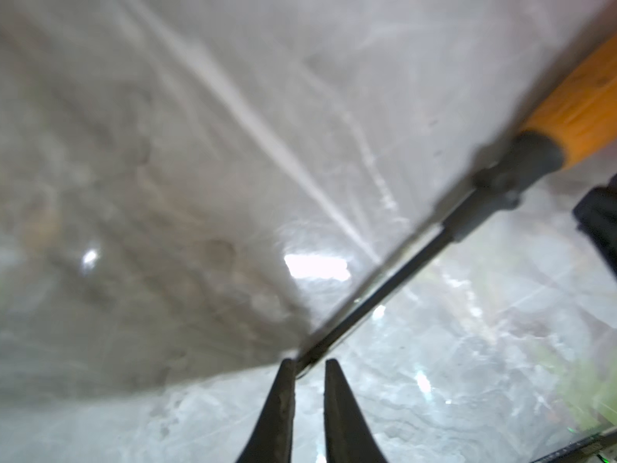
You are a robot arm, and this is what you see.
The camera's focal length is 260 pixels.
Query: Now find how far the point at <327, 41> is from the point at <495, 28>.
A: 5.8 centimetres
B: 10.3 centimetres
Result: A
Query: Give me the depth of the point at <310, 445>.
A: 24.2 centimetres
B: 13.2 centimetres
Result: B
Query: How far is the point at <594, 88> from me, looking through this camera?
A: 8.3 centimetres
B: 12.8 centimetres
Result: A
